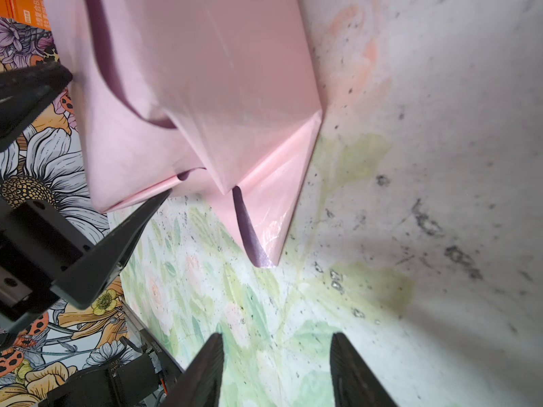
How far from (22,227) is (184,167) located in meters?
0.12

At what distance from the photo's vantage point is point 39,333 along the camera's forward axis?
53.4 cm

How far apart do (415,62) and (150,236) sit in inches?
14.09

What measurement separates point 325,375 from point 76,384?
387 mm

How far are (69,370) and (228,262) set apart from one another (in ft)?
2.27

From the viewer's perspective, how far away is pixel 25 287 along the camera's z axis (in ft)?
0.42

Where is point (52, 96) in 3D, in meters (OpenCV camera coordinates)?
(-0.133, -0.061, 0.145)

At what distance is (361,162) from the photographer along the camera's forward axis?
0.10 metres

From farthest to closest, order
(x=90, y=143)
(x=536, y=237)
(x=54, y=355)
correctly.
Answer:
(x=54, y=355), (x=90, y=143), (x=536, y=237)

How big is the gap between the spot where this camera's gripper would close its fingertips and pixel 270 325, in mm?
77

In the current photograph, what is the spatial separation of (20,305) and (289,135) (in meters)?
0.17

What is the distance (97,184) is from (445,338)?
0.19m

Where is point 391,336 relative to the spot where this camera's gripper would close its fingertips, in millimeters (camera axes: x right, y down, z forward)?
(54, 2, 8)

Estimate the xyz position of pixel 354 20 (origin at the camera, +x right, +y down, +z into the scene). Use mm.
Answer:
(33, -68, 94)

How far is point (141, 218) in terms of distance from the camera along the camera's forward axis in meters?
0.14

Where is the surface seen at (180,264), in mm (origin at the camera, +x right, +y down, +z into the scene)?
(-108, 69, 272)

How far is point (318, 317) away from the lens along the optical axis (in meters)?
0.13

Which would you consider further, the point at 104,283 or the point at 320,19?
the point at 104,283

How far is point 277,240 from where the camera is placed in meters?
0.14

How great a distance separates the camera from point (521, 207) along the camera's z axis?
0.219 feet

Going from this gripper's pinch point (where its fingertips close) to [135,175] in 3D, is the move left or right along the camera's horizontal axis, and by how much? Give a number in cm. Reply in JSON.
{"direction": "left", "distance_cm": 6.9}

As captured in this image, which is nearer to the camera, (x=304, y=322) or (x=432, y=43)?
(x=432, y=43)

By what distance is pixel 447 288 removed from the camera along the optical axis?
8.3 centimetres

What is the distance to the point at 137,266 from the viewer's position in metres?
0.43

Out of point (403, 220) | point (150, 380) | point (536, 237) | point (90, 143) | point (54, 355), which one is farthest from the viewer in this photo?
point (54, 355)

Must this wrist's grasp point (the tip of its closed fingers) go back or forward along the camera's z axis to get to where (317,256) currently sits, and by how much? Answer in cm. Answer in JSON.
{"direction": "forward", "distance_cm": 3.2}
